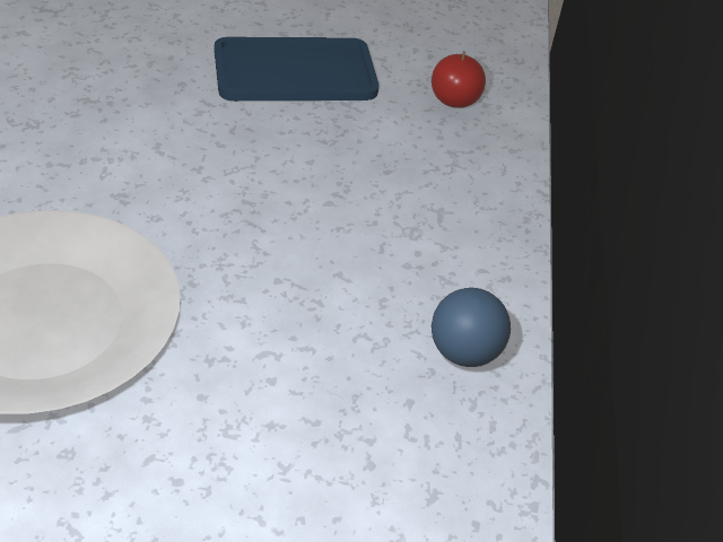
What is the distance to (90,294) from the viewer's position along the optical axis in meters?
0.865

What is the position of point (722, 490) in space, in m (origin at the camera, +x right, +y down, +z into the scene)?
(0.301, 0.183, 0.827)

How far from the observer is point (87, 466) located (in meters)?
0.749

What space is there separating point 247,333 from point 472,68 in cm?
41.9

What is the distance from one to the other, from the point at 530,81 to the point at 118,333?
592mm

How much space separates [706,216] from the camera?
987 mm

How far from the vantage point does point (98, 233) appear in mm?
899

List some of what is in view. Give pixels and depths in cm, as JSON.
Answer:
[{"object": "plate", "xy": [42, 311], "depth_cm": 84.7}, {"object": "tray", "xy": [294, 69], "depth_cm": 113.9}, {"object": "ball", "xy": [470, 326], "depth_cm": 80.7}]

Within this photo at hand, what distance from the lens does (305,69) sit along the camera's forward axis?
3.745 ft

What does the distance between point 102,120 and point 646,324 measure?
2.105 ft

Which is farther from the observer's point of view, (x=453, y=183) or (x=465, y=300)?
(x=453, y=183)

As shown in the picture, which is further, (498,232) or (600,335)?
(600,335)

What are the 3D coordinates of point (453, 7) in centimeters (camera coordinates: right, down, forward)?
(11.8, -33.7, 128.1)

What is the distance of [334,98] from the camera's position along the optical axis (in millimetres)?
1107

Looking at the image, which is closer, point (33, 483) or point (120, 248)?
point (33, 483)

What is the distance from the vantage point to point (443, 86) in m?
1.090

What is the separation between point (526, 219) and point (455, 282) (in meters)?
0.124

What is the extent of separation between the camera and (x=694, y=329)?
97.0 cm
